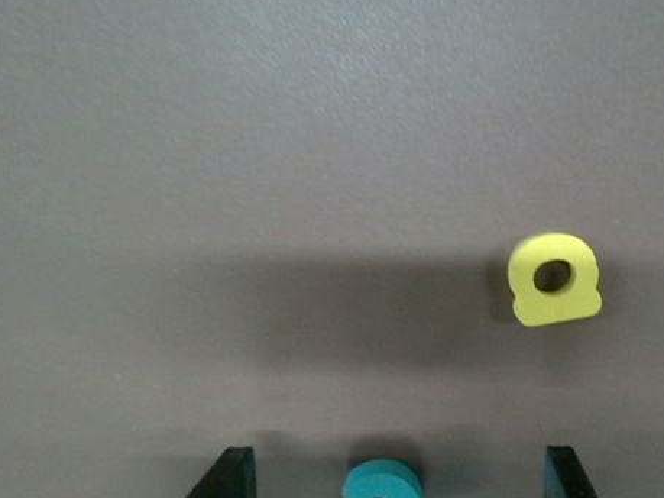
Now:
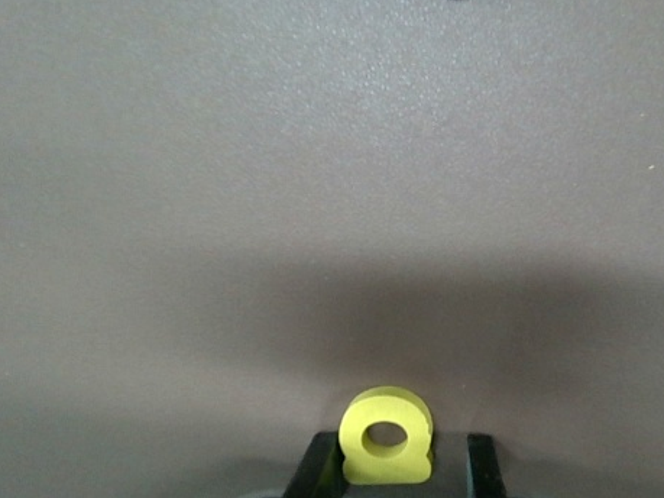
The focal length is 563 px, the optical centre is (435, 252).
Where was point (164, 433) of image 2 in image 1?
[332, 309]
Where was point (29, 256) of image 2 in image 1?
[183, 148]
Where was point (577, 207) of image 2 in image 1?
out of view
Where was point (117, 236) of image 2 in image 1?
[269, 116]
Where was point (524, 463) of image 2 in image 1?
out of view
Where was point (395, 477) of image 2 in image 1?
[567, 313]
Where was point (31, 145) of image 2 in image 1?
[174, 34]
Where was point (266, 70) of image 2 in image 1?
out of view
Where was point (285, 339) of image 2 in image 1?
[443, 197]
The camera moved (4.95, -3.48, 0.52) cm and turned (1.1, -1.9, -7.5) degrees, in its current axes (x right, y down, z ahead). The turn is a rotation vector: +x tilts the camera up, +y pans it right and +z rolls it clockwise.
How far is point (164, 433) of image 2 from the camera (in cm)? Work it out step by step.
Match in image 1: (332, 309)
Lens distortion: small
With the camera's turn undone = (332, 309) rotated by (-1.1, 1.9, 7.5) degrees = (344, 307)
Disparity in x = 344 - 164 = 180 px
Pixels from centre = 344 - 435 = -91 px
Depth = (focal length * move right - pixels from centre * move ahead) / disparity = (563 * 4.95 - (-91) * 0.52) / 180 = (2786.85 - (-47.32)) / 180 = 2834.17 / 180 = 15.7 cm
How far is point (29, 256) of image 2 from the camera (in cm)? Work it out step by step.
Match in image 1: (183, 148)
Lens distortion: small
With the camera's turn undone = (183, 148) rotated by (-1.1, 1.9, 7.5) degrees = (221, 130)
Disparity in x = 221 - 29 = 192 px
Pixels from centre = 221 - 435 = -214 px
Depth = (focal length * move right - pixels from centre * move ahead) / disparity = (563 * 4.95 - (-214) * 0.52) / 192 = (2786.85 - (-111.28)) / 192 = 2898.13 / 192 = 15.1 cm
